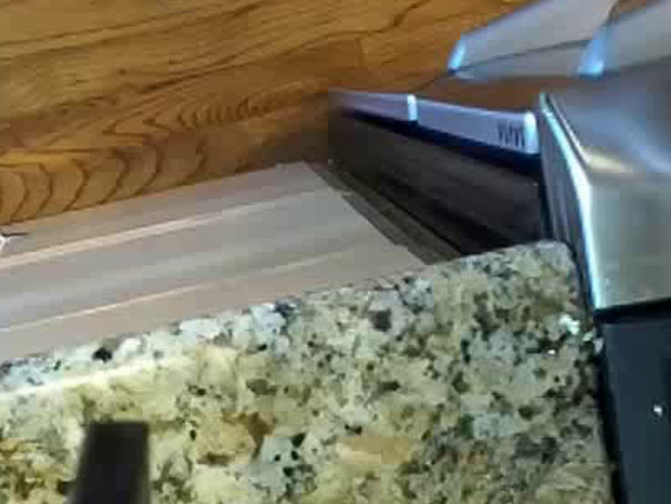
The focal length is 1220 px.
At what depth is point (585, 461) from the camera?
0.53m

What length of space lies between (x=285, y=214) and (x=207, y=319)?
1.459 ft

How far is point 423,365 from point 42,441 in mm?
165

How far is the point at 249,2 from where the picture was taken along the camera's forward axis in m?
1.46

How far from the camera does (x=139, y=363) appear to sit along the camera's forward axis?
507 mm

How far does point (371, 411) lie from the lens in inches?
20.44

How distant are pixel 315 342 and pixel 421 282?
0.171 ft

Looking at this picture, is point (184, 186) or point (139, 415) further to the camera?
point (184, 186)

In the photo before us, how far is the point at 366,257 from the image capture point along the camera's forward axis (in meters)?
0.64

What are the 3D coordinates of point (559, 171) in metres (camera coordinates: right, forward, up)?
(0.097, 0.543, 0.034)

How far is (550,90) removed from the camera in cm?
58.4

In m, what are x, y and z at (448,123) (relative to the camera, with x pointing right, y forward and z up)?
(0.069, 0.770, 0.078)

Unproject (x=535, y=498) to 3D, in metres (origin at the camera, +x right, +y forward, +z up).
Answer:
(0.088, 0.534, -0.109)

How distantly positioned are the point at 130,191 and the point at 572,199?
1.02m

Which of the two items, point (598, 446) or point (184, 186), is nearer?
point (598, 446)

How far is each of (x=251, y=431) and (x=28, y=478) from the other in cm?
9.7

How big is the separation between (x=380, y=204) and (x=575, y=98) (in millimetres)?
380

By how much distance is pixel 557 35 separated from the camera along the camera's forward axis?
821mm

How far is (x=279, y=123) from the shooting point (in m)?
1.50

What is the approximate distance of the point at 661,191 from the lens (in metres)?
0.51
